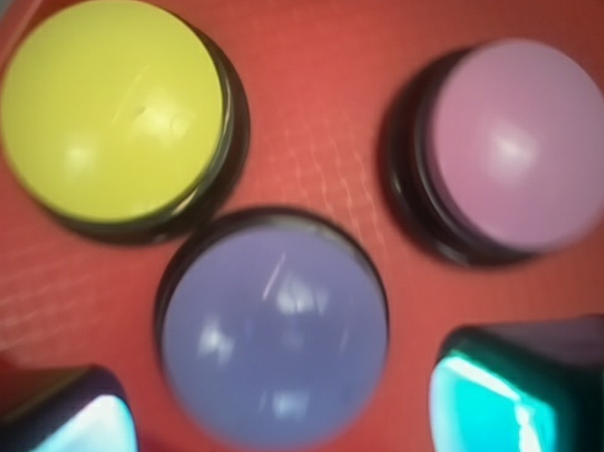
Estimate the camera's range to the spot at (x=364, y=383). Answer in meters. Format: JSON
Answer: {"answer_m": 0.121}
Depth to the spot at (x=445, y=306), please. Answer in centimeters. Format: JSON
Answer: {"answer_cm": 16.0}
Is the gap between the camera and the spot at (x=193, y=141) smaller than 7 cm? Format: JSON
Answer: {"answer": false}
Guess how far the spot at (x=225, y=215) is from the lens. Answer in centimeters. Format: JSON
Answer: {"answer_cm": 13.9}
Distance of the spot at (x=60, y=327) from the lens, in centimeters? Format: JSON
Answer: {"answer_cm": 14.1}
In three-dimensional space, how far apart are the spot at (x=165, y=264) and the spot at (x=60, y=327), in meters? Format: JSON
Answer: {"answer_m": 0.045}
